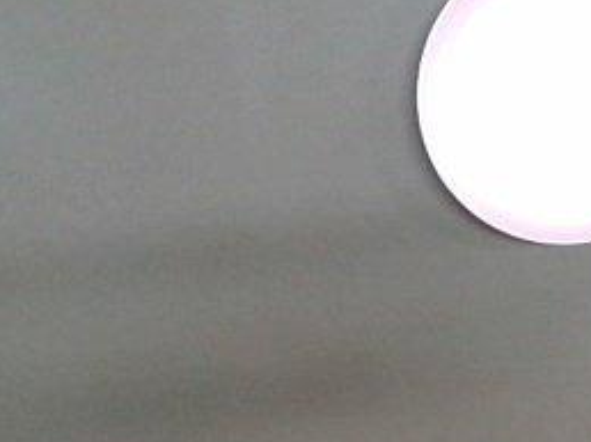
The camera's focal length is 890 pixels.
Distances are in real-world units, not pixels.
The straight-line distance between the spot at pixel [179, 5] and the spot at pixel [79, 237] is 17.8 centimeters.
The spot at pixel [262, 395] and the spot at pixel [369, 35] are 26.9 centimeters apart.
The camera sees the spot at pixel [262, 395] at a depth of 65.8 centimeters.
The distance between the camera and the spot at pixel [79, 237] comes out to 66.4 centimeters.
